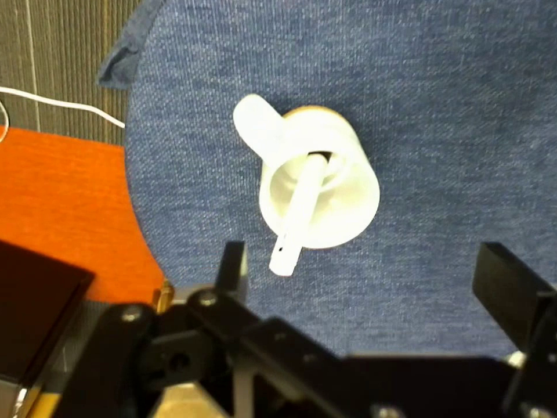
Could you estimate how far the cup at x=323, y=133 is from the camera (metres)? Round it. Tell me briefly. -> The camera sees the cup at x=323, y=133 at a depth of 0.32 m.
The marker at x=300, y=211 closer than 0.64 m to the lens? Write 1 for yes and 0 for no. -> 1
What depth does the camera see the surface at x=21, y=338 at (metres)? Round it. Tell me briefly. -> From the viewpoint of this photo, the surface at x=21, y=338 is 1.15 m away.
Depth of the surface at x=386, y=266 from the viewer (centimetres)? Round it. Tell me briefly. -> In camera coordinates, the surface at x=386, y=266 has a depth of 50 cm.
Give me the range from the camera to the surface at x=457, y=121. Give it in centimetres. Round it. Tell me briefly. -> The estimated depth of the surface at x=457, y=121 from the camera is 40 cm.
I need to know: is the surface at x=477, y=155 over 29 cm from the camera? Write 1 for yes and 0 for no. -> 1
